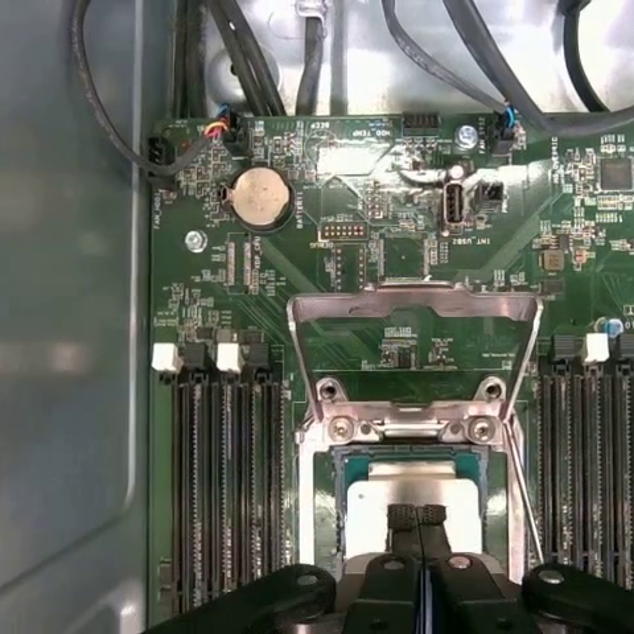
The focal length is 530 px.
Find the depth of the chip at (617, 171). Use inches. Around 7.1 in.
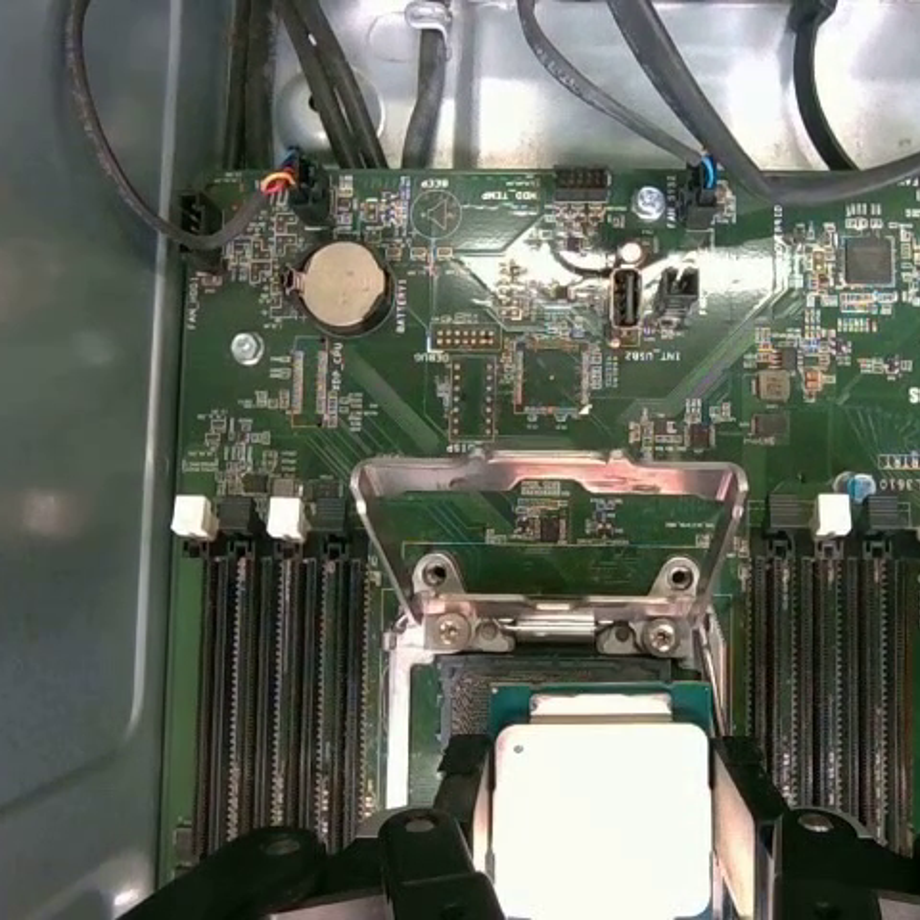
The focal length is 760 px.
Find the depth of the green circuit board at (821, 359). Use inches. Around 6.9 in.
